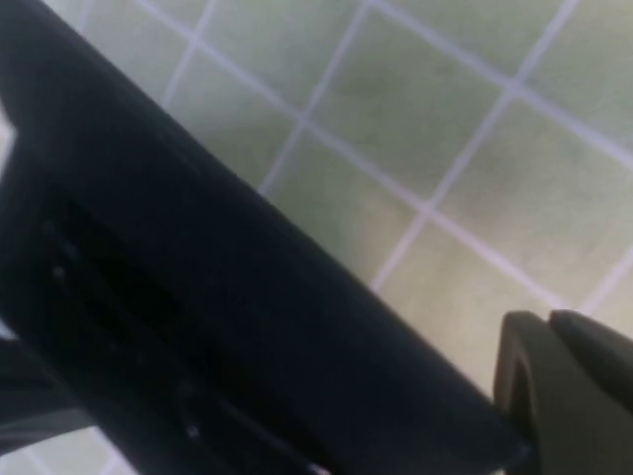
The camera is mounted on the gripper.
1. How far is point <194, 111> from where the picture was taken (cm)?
23.4
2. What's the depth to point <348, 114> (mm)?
205
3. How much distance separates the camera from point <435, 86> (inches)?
7.5
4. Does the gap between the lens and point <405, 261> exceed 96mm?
yes
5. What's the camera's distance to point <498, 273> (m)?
0.184
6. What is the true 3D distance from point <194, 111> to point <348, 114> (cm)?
6.5
